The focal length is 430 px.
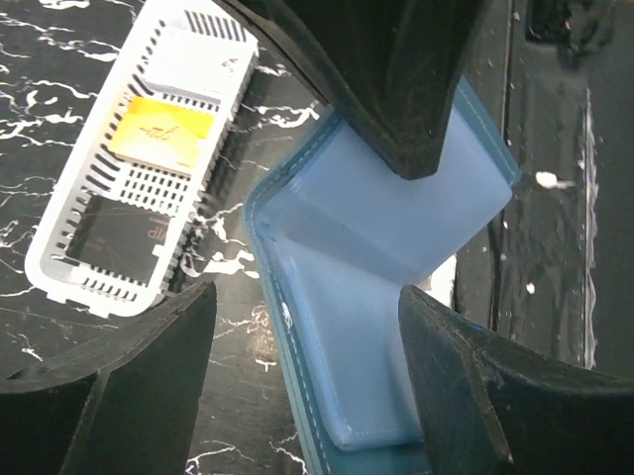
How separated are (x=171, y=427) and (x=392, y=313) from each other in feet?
0.29

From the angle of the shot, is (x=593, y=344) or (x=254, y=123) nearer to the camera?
(x=593, y=344)

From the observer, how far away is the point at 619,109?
35.6 cm

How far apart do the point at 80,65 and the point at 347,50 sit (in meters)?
0.40

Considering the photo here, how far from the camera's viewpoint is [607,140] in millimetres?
350

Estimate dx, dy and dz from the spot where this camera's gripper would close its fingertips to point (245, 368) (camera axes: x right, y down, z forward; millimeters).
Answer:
(-50, 80, 171)

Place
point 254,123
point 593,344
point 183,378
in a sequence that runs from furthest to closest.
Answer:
point 254,123
point 593,344
point 183,378

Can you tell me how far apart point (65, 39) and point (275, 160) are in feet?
0.82

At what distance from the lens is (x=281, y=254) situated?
0.13m

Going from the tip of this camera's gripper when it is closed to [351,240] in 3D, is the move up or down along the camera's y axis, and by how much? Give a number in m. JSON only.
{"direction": "up", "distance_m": 0.018}

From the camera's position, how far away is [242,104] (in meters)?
0.38

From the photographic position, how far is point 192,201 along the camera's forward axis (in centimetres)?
31.5

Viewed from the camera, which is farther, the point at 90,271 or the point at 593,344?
the point at 90,271

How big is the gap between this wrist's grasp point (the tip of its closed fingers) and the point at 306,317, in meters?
0.03

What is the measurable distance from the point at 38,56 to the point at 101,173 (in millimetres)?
160

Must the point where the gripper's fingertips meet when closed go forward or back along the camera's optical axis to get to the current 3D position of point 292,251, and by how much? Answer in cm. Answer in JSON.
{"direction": "back", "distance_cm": 1.9}

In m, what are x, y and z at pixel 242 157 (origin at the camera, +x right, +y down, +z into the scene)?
(-0.064, -0.068, 0.366)

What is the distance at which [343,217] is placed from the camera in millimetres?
139

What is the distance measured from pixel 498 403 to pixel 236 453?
11.06 inches

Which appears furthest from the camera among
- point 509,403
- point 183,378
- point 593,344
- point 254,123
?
point 254,123

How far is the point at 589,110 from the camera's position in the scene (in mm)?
358

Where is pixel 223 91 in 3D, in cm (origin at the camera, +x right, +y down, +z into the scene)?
(-8.0, -12.4, 36.3)

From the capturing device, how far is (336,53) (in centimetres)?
10.0

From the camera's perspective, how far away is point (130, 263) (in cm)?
32.9

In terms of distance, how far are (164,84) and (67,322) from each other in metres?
0.21

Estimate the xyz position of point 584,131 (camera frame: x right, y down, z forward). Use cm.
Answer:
(22.1, -8.8, 35.4)

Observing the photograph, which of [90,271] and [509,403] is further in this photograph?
[90,271]
